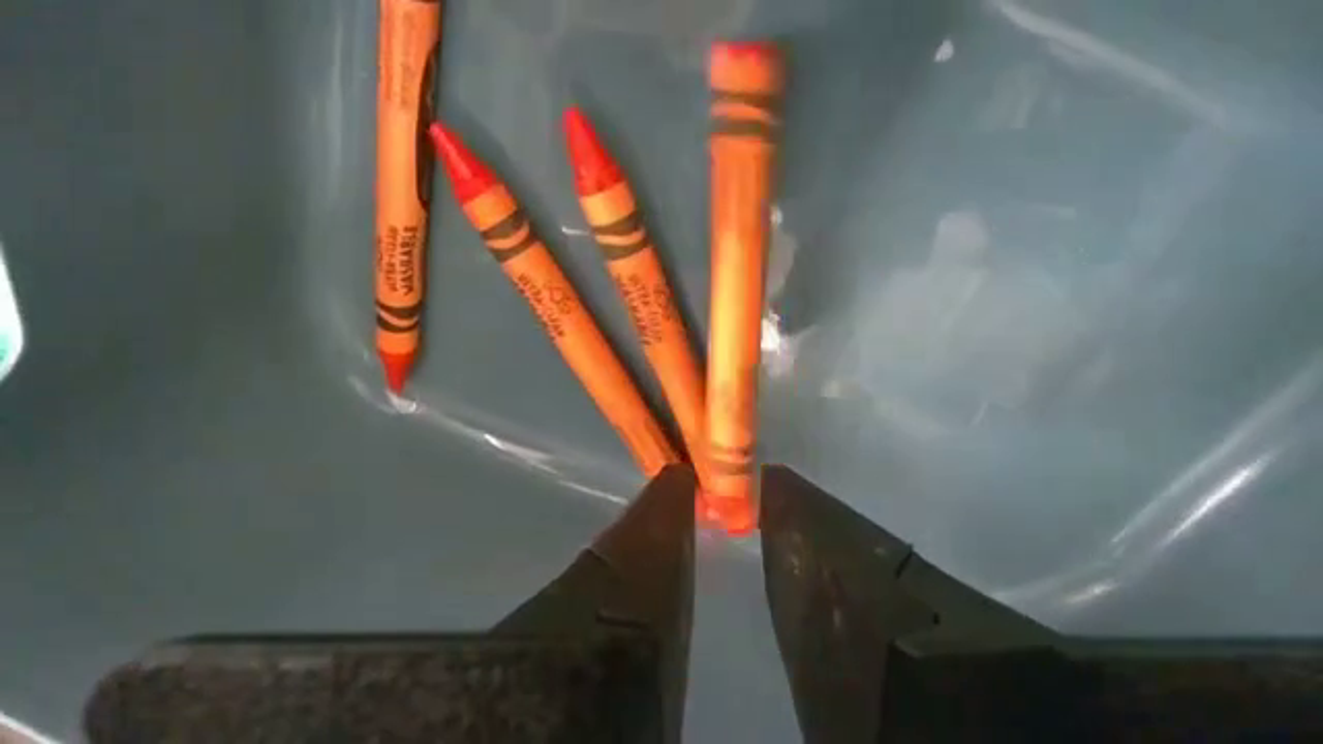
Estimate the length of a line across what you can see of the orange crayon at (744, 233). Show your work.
Physical size ≈ 8.4 cm
Endpoints: (741, 532), (746, 42)
Size in pixels = sqrt((746 - 741)^2 + (532 - 42)^2) = 490 px
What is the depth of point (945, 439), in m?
0.13
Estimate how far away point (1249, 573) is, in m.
0.12
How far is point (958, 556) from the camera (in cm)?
14.9
